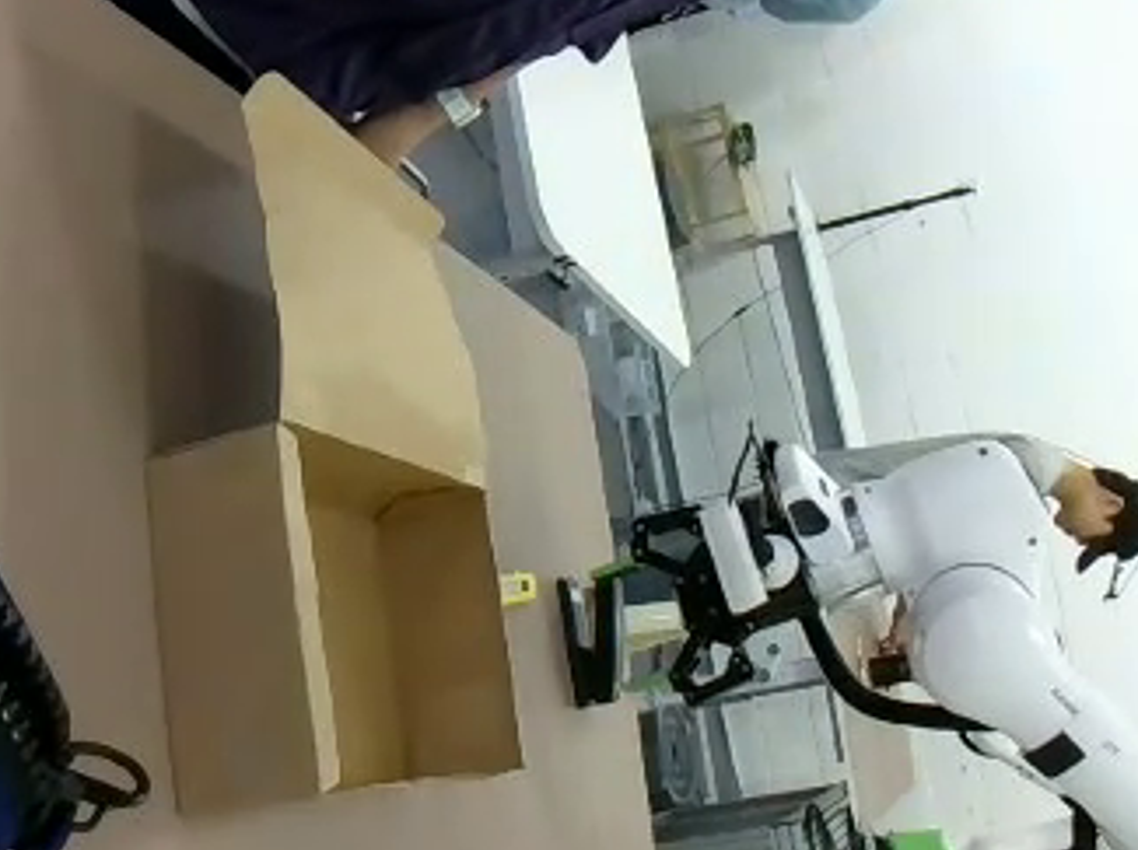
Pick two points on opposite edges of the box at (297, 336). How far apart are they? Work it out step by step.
True size ≈ 41.0 cm
Opposite edges: (267, 81), (350, 783)
Size in pixels = sqrt((350 - 267)^2 + (783 - 81)^2) = 707 px
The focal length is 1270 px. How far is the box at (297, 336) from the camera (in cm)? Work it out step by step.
Depth = focal length * true size / size in pixels = 1270 * 41.0 / 707 = 73.6 cm
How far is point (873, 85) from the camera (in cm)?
441.9
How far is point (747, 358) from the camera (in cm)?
439.2
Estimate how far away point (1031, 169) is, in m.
4.141
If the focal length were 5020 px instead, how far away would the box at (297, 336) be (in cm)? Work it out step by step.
Depth = focal length * true size / size in pixels = 5020 * 41.0 / 707 = 291.1 cm
